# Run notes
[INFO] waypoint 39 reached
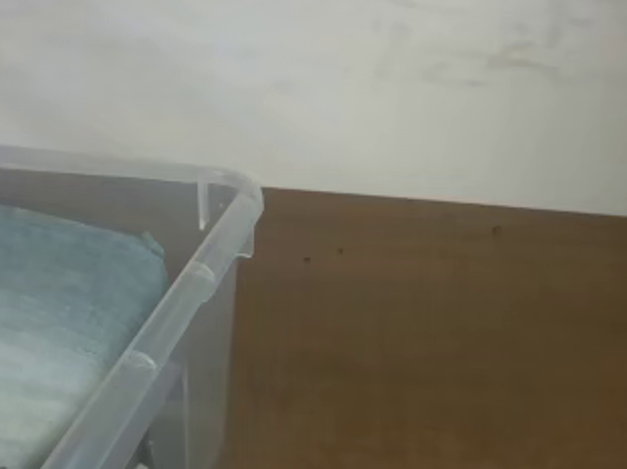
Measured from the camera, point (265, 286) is 47 centimeters away.
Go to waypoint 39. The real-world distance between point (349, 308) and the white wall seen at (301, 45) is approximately 25 centimeters.
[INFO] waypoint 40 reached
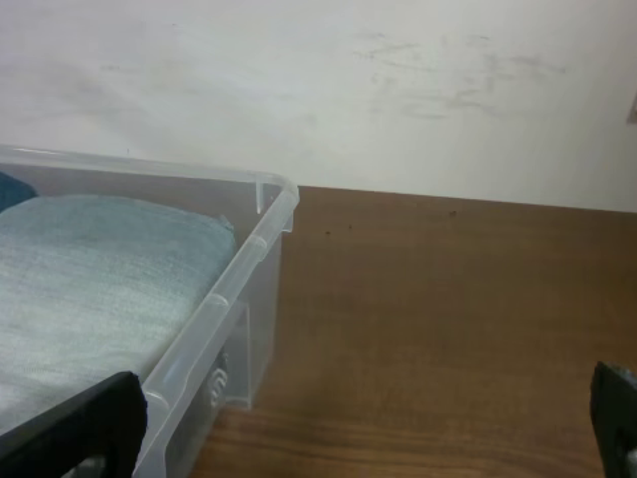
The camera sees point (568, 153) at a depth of 56 centimeters.
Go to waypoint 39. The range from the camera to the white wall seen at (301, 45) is 58 centimeters.
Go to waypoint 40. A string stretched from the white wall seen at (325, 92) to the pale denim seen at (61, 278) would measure 43 centimeters.
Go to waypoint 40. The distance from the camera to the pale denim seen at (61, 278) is 23 centimeters.
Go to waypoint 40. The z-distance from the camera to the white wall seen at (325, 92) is 57 centimeters.
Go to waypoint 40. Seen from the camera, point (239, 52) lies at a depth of 56 centimeters.
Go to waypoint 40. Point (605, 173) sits 57 centimeters from the camera.
